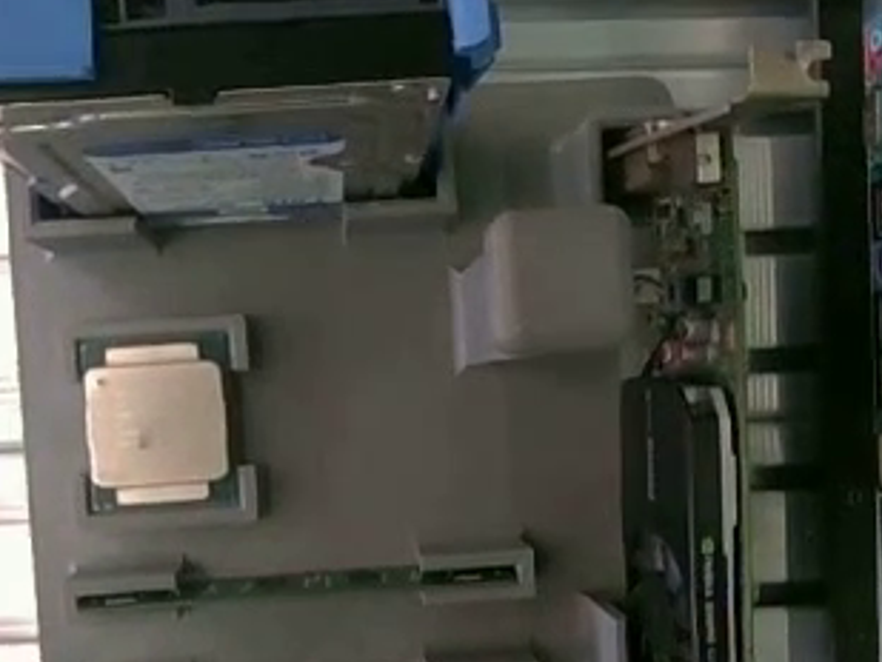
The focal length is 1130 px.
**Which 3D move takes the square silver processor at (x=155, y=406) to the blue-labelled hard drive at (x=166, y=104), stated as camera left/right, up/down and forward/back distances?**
right 2.7 cm, then up 5.8 cm, then back 13.2 cm

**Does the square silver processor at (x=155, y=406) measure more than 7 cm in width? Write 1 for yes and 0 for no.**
0

